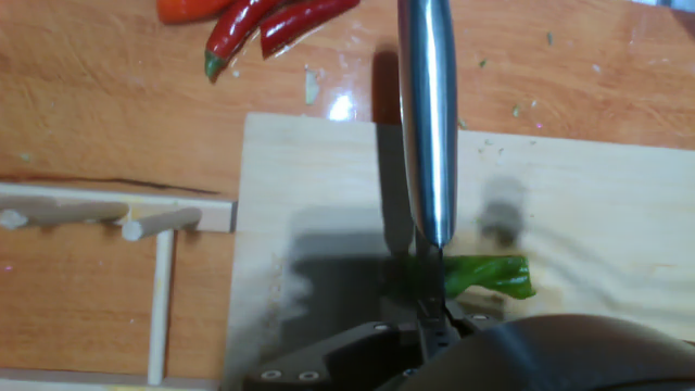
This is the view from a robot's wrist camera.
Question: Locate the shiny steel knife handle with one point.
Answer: 427,109

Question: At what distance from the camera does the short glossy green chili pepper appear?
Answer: 11.5 inches

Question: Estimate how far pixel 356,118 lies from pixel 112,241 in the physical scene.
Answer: 6.8 inches

